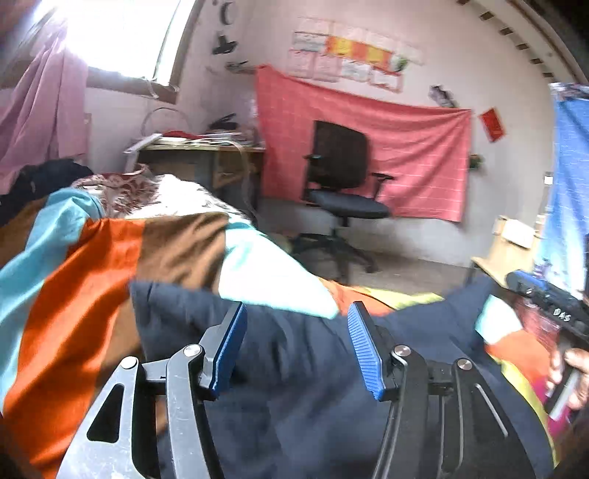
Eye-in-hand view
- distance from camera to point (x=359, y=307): 0.11 m
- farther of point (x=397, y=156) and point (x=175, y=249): point (x=397, y=156)
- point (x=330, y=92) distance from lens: 1.37 m
